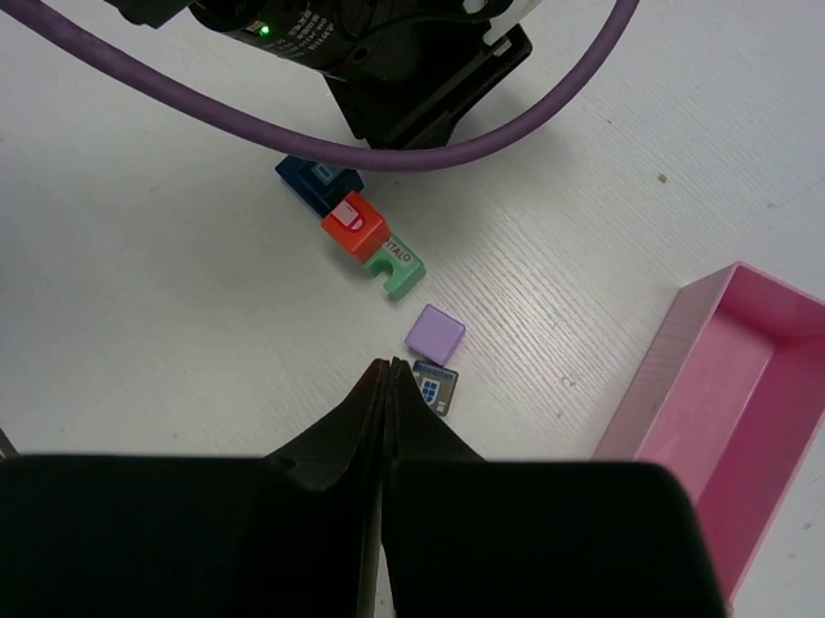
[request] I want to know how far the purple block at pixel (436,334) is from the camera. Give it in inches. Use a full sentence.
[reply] The distance between the camera and the purple block at pixel (436,334) comes out to 12.7 inches.
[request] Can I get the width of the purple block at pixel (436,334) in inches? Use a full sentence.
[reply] Side to side, the width of the purple block at pixel (436,334) is about 1.2 inches.
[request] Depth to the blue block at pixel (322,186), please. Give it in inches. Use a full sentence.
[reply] Seen from the camera, the blue block at pixel (322,186) lies at a depth of 12.9 inches.
